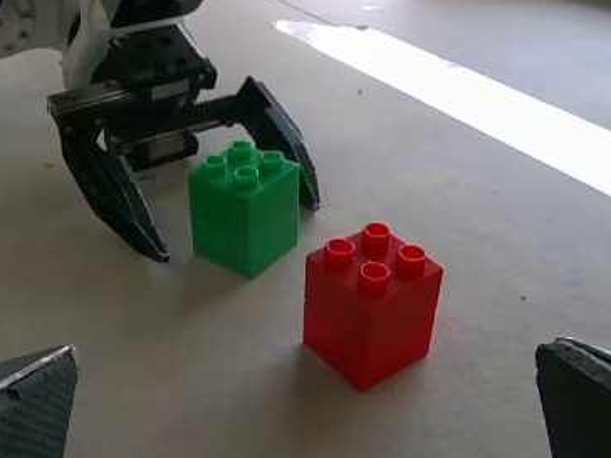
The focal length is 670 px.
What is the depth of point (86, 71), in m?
0.291
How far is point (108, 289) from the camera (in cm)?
25.1
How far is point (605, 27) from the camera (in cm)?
46.3
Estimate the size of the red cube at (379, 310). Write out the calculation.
Actual size ≈ 5.1 cm
Endpoints: (314, 252), (427, 352)
Size in pixels = √((427 − 314)² + (352 − 252)²) = 151 px
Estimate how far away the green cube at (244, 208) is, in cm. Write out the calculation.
Actual size ≈ 5.1 cm
Endpoints: (244, 141), (244, 274)
Size in pixels = 274 − 141 = 133 px
Distance from the camera = focal length × actual size / size in pixels = 670 × 5.1 / 133 = 25.7 cm
